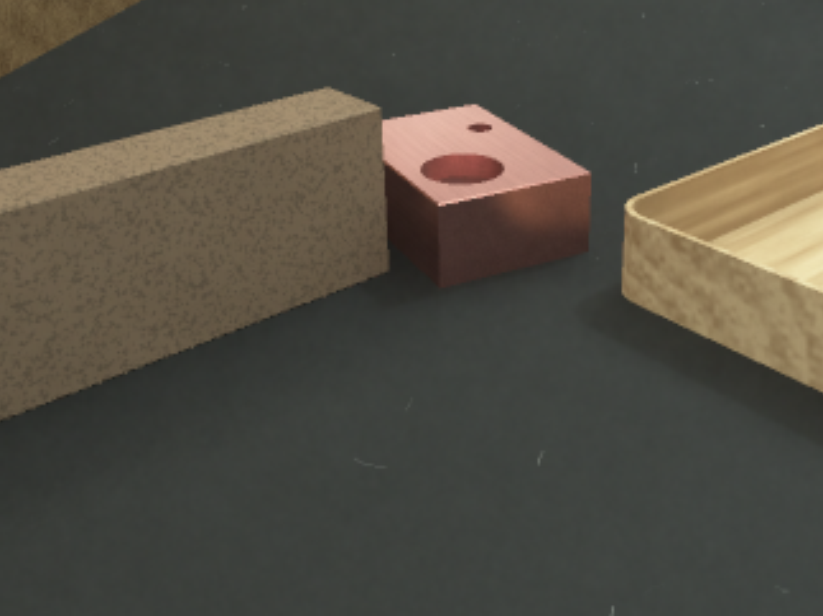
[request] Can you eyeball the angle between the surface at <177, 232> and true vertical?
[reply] Approx. 0 deg.
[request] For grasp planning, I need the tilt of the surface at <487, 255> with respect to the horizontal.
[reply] Approx. 90 deg.
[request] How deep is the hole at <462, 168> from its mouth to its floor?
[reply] Approx. 0.7 cm.
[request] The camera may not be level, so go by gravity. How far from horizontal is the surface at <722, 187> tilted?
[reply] Approx. 90 deg.
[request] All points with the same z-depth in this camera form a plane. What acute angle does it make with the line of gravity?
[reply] Approx. 29 deg.
